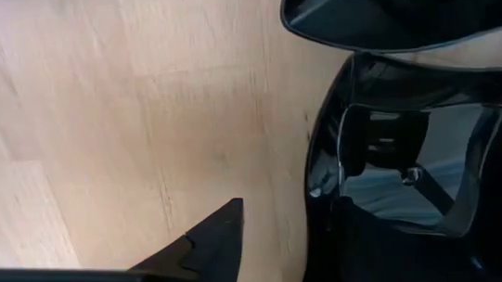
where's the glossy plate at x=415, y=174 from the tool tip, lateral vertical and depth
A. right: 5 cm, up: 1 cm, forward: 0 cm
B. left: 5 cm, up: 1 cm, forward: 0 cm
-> A
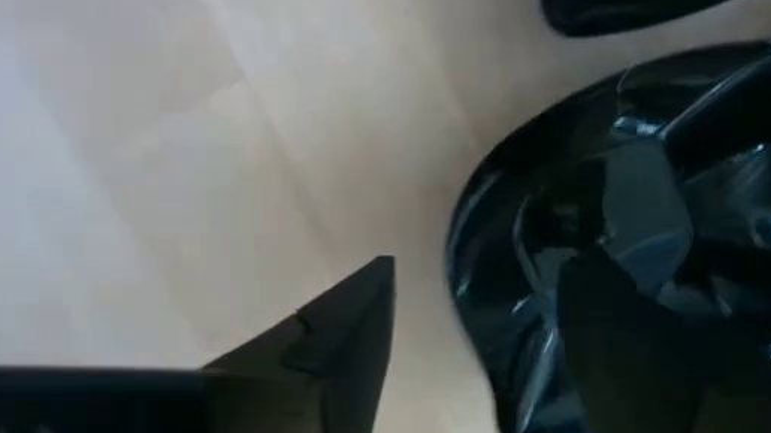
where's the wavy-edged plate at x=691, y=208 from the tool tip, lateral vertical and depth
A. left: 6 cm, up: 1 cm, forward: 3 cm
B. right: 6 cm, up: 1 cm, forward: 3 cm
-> B
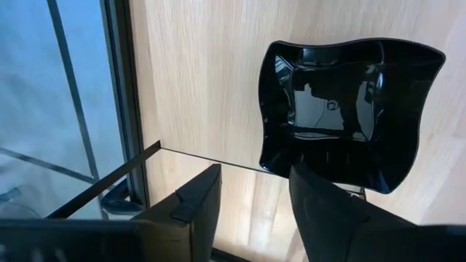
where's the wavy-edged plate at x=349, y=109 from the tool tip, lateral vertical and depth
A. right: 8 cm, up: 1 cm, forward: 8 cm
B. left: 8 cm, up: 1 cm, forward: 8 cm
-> A
